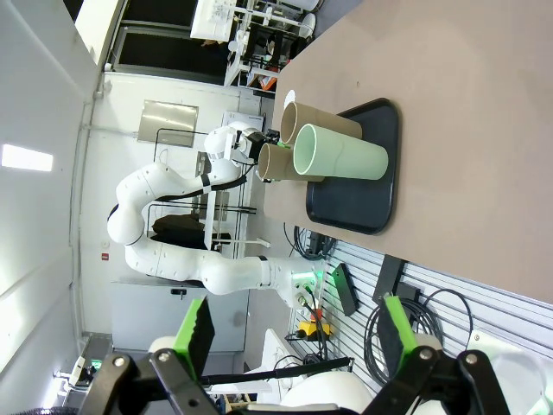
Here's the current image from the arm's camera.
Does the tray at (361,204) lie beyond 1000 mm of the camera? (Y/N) N.
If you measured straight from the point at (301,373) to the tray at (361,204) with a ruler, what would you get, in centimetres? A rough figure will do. 40 cm.
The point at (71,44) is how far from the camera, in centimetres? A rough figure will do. 243 cm.
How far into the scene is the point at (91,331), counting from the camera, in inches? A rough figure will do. 158 in.
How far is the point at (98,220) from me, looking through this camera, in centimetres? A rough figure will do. 394 cm.
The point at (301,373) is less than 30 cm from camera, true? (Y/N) N.
